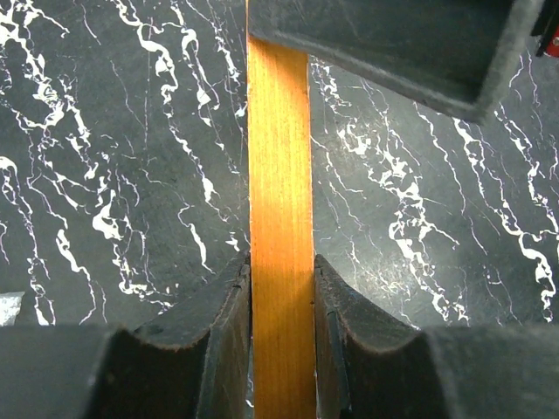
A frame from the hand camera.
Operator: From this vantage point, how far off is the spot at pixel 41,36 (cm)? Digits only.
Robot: 44.7
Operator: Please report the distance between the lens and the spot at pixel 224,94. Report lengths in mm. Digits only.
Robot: 456
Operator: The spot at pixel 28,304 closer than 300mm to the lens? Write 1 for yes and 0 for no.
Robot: 0
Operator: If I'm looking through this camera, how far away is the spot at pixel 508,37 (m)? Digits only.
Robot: 0.074
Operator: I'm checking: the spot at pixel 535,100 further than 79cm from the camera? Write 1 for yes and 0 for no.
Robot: 0
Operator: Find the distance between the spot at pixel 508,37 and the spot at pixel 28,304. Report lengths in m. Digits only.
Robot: 0.513
